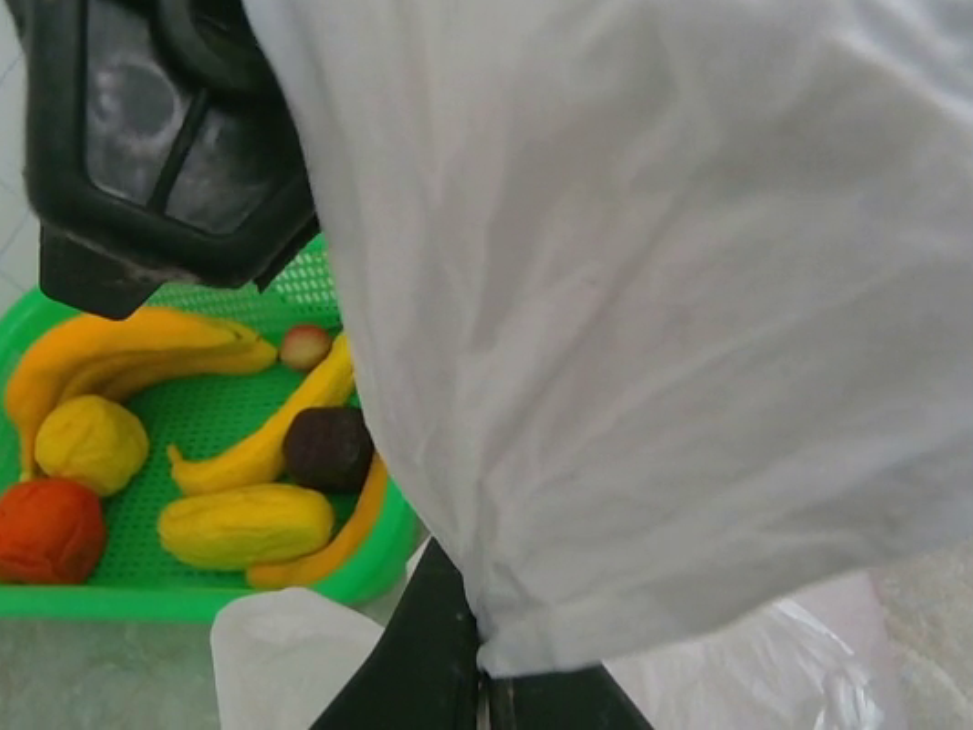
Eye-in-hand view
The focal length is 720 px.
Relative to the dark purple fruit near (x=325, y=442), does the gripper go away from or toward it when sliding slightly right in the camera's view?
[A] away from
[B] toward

[A]

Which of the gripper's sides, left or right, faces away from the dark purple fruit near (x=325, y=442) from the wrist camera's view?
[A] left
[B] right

[B]

